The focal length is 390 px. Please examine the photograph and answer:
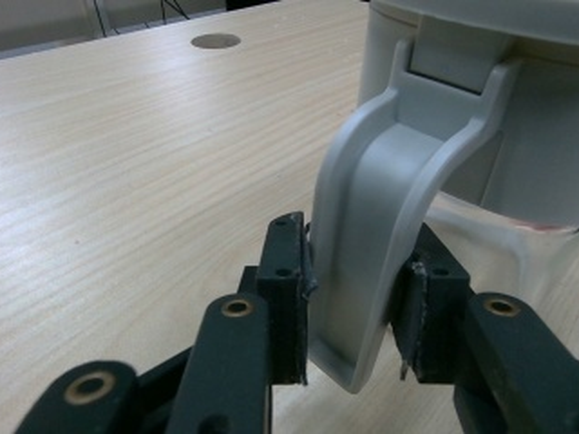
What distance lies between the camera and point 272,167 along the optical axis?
0.22 metres

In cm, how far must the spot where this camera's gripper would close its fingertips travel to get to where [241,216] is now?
9.0

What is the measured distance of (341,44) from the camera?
394 mm

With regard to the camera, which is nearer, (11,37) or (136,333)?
(136,333)

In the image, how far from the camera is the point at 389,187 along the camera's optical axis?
6.2cm

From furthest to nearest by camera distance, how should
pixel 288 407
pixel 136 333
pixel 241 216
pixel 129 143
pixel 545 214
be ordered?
pixel 129 143, pixel 241 216, pixel 136 333, pixel 288 407, pixel 545 214

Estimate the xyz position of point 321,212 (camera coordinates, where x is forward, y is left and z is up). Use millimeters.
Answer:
(70, -6, 1)

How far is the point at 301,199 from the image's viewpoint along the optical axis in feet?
0.66

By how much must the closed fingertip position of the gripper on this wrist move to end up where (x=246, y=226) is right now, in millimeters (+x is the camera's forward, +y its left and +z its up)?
(74, 36, 3)

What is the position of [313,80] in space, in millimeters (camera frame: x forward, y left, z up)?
(320, -20, 112)

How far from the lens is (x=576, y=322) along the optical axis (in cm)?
14.4

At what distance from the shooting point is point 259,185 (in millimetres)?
211

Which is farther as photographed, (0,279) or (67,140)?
(67,140)

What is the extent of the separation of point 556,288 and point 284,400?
12.1cm

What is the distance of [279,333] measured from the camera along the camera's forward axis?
0.08 meters

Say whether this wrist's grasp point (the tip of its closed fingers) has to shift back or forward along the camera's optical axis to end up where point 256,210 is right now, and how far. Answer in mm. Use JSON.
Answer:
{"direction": "forward", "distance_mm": 82}

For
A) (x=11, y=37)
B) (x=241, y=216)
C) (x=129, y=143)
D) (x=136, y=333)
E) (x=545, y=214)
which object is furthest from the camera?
(x=11, y=37)

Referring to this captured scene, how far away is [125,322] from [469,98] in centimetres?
13.8

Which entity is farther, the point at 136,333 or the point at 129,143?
the point at 129,143

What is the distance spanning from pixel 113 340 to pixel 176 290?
28 mm

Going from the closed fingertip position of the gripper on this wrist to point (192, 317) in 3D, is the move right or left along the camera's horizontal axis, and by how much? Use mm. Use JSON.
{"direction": "left", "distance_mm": 53}

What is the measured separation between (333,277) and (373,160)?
26mm

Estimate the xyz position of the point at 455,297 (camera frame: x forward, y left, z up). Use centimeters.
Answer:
(6.9, -3.0, -1.5)

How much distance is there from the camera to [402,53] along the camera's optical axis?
0.216ft

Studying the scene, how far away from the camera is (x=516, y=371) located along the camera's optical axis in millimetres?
51

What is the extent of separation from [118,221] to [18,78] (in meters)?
0.21

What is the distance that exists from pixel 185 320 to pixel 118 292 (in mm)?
32
